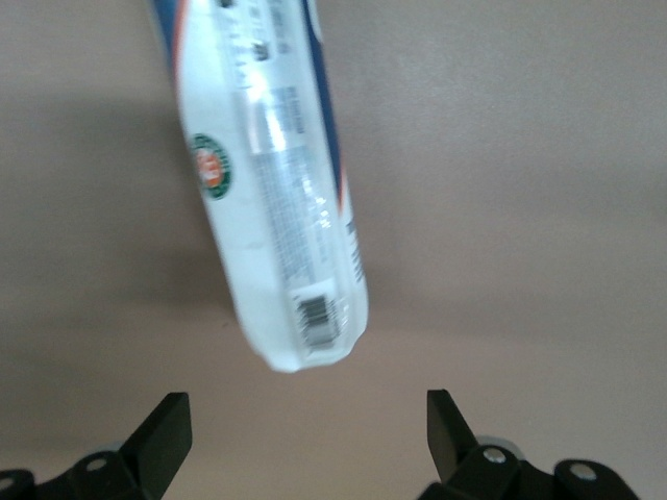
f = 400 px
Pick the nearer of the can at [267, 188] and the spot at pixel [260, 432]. The can at [267, 188].
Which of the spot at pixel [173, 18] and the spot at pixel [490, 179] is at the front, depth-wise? The spot at pixel [173, 18].
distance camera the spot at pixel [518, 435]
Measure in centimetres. Approx. 32.4 cm.
